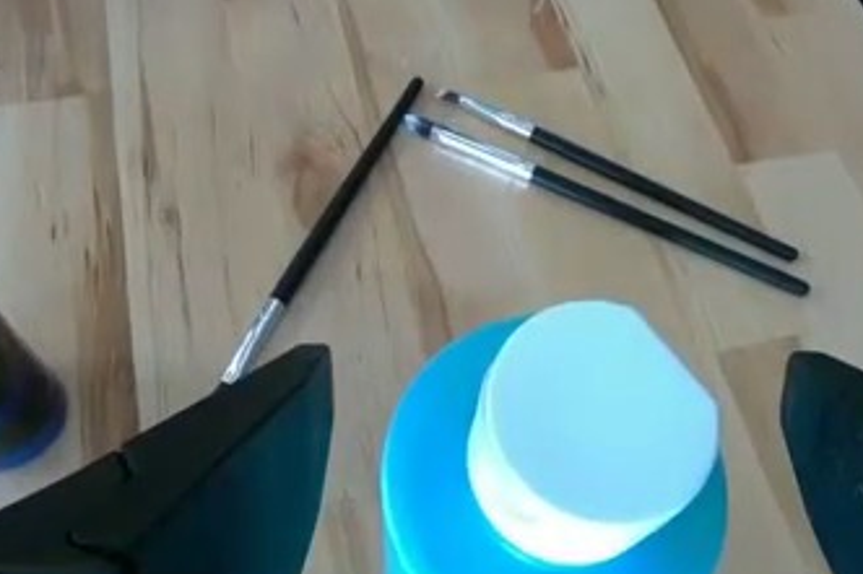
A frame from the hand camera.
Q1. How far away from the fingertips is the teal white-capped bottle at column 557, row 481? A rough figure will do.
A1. Close to 2 cm.

